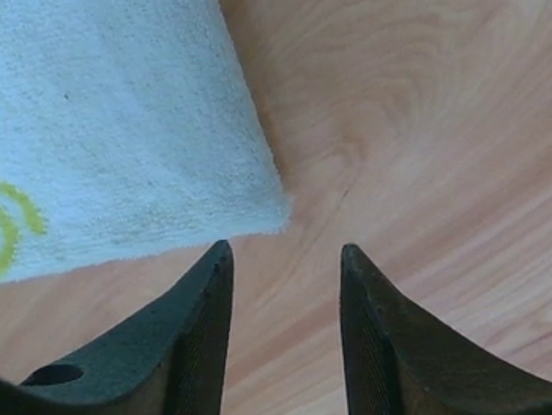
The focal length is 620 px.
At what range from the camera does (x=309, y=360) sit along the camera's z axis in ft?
0.722

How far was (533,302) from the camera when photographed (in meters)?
0.193

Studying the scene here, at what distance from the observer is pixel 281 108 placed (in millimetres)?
158

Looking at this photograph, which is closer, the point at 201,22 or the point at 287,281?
the point at 201,22

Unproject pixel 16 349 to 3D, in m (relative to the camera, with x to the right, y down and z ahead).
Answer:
(-0.096, 0.052, 0.231)

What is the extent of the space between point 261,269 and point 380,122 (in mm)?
64

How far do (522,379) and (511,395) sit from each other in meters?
0.038

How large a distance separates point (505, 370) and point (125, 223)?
11.4 centimetres

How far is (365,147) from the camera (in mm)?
164

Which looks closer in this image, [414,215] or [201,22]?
[201,22]

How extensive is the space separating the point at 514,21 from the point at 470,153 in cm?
3.7

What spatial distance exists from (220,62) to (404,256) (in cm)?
8.5

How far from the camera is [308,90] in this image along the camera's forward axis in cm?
15.5

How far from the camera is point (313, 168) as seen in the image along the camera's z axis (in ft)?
0.555

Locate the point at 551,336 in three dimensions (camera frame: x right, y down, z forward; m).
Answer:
(0.091, 0.043, 0.202)

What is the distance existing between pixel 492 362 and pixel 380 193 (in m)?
0.094

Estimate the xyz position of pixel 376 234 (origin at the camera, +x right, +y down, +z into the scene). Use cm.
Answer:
(3.0, 0.8, 18.2)

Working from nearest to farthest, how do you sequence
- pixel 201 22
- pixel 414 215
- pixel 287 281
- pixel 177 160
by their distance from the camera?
1. pixel 201 22
2. pixel 177 160
3. pixel 414 215
4. pixel 287 281

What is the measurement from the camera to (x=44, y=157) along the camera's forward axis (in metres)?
0.157

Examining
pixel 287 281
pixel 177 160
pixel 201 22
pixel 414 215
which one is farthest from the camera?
pixel 287 281

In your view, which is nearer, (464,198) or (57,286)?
(464,198)

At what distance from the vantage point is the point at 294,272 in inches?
7.65

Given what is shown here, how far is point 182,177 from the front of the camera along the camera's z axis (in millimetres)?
157
